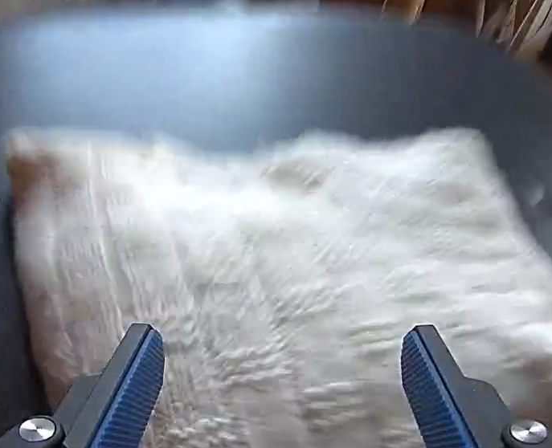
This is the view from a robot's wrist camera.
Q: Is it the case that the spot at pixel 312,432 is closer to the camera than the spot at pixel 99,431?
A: Nope
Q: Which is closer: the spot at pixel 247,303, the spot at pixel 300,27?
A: spot at pixel 247,303
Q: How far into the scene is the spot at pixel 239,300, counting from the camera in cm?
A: 16.6
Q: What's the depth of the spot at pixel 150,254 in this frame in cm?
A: 17.7
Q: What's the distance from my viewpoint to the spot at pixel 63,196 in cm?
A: 20.2
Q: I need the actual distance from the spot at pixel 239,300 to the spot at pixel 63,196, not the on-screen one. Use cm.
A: 9.6
